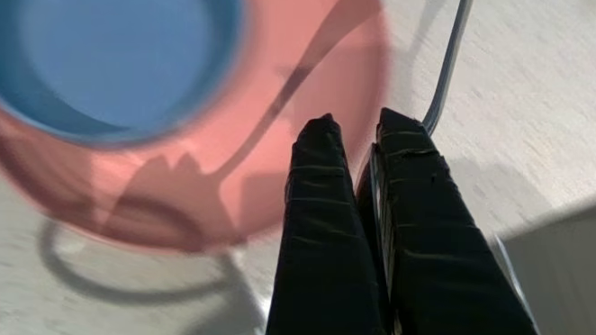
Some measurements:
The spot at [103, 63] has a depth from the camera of 290 millimetres.
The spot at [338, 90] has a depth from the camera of 308 millimetres.
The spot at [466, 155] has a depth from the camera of 323 millimetres.
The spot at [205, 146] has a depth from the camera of 294 millimetres.
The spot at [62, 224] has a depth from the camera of 257 millimetres.
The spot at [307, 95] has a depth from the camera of 305 millimetres.
